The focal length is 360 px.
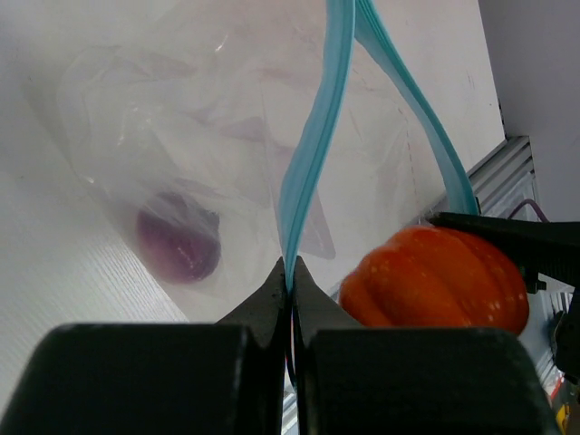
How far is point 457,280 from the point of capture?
118 millimetres

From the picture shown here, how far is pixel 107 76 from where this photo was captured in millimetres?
294

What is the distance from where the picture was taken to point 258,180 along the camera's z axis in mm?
378

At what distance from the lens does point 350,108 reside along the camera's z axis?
1.443ft

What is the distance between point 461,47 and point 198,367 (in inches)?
25.65

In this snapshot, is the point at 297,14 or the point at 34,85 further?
the point at 297,14

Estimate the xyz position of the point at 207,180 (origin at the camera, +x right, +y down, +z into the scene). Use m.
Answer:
(-0.082, -0.033, 0.349)

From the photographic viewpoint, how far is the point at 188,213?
1.119ft

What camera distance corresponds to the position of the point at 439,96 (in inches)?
21.00

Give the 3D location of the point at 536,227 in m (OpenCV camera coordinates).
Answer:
(0.098, 0.005, 0.140)

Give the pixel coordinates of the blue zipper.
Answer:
(317, 136)

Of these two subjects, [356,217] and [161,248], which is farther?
[356,217]

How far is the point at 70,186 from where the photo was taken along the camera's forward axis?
0.286 m

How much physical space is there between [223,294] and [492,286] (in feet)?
0.954

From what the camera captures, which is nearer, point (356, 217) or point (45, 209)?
point (45, 209)

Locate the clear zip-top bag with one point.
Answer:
(164, 109)

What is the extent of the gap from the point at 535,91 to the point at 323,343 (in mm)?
774

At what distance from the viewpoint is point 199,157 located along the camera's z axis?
34.2 centimetres

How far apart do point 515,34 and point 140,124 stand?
64.0 centimetres
